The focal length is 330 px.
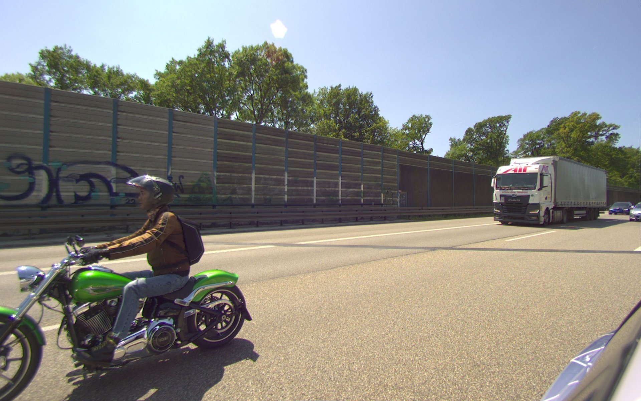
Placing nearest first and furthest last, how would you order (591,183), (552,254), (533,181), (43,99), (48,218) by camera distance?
(552,254) < (48,218) < (43,99) < (533,181) < (591,183)

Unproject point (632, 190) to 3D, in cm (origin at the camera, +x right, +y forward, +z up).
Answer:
(7289, 7638, 140)

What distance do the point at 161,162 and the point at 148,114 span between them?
191 centimetres

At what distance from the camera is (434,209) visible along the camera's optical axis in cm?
2692

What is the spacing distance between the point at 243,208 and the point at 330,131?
95.5ft

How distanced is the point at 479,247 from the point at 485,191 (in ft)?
83.9

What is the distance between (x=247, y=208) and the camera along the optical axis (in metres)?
16.3

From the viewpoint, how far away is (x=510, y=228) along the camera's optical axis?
1665 centimetres

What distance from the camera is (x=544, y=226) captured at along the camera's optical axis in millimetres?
18501

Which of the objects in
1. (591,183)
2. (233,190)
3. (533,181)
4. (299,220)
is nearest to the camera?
(233,190)

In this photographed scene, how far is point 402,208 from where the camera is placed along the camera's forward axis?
22.3 meters

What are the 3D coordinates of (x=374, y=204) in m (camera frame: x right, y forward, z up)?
(3.85, 22.04, -0.51)

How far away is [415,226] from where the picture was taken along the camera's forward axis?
1753 centimetres

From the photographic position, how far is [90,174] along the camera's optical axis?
12.2m

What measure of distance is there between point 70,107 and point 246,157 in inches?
278

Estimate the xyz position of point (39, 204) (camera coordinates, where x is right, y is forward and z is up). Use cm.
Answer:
(-938, 1124, -23)

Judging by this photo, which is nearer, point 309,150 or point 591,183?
point 309,150

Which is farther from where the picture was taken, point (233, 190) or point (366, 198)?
point (366, 198)

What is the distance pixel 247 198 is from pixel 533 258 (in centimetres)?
1193

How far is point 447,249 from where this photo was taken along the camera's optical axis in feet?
32.1

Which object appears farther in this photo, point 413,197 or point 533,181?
point 413,197

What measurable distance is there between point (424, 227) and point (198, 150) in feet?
37.8

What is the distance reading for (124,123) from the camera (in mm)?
12957
